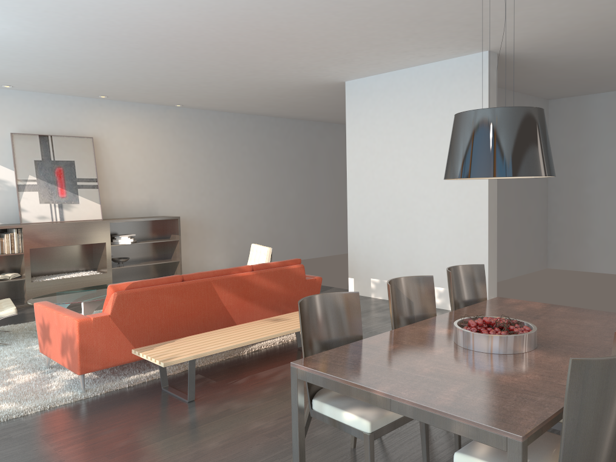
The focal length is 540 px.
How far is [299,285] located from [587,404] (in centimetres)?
385

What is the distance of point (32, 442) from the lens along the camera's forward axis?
3423mm

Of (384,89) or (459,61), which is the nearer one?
(459,61)

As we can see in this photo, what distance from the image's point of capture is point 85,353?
4.09 m

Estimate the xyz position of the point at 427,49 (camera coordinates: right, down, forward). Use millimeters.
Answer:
(1366, -2082, 6144)

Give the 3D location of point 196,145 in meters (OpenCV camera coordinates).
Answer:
(-2.11, -1.62, 10.19)

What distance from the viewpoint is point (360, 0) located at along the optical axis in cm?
451

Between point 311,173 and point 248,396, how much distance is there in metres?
8.63

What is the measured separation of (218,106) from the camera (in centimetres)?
989

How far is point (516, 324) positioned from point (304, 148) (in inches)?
375

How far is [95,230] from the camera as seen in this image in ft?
27.0

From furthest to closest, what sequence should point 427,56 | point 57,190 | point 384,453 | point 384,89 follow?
point 57,190
point 384,89
point 427,56
point 384,453

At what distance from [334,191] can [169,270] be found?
191 inches

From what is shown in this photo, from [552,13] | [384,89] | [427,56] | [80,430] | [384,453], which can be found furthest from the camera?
[384,89]

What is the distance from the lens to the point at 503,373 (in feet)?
8.00

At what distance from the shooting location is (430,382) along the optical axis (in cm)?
235

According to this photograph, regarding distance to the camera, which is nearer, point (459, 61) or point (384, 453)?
point (384, 453)

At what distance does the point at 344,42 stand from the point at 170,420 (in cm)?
416

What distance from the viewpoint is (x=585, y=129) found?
9534 mm

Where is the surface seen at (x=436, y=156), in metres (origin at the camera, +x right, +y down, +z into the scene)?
(1.64, -0.96, 6.85)

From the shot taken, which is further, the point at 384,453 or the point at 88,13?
the point at 88,13

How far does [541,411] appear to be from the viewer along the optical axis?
2.02m

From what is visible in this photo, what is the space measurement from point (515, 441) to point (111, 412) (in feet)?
9.78
